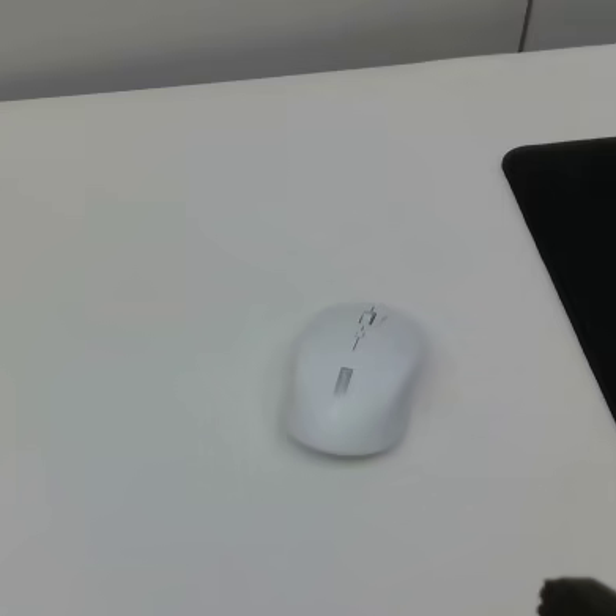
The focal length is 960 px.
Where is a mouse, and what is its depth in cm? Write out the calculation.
Position in the image: (359, 353)
Endpoints: (294, 367), (413, 390)
Size in pixels = √((413 − 294)² + (390 − 367)²) = 121 px
Actual size ≈ 5.3 cm
Depth = focal length × actual size ÷ size in pixels = 960 × 5.3 ÷ 121 = 42.0 cm
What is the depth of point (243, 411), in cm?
43.0
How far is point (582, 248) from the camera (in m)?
0.485
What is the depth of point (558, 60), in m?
0.592
